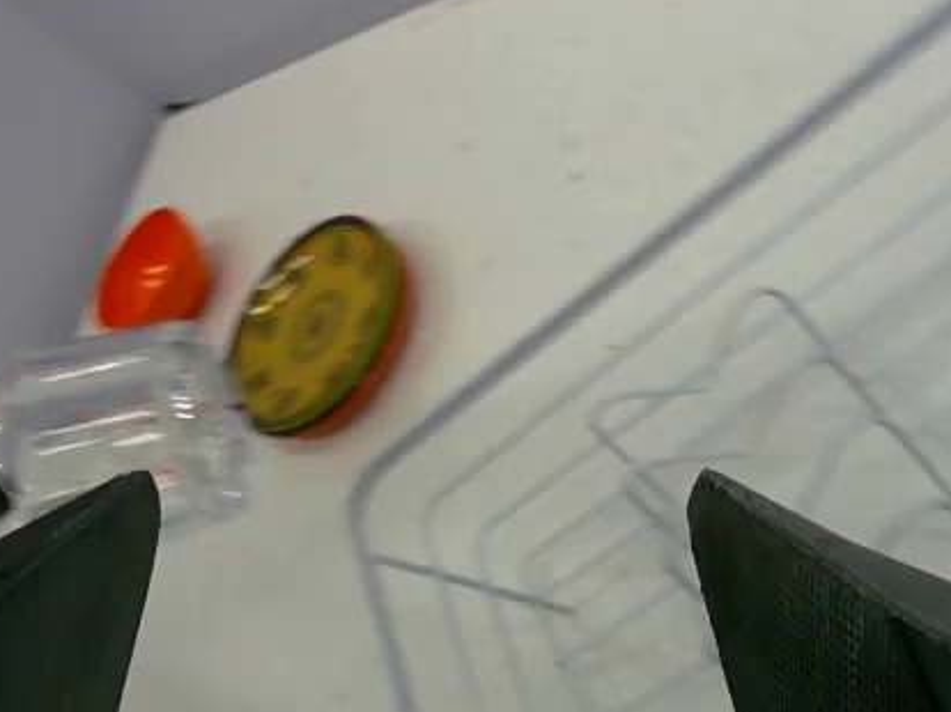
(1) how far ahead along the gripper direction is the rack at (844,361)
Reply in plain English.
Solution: Depth-wise, along the approach, the rack lies in front of the fingers by 15.2 centimeters.
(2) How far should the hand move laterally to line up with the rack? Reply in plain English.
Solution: In the left-right direction, the rack is displaced from the claw by 17.2 centimeters right.
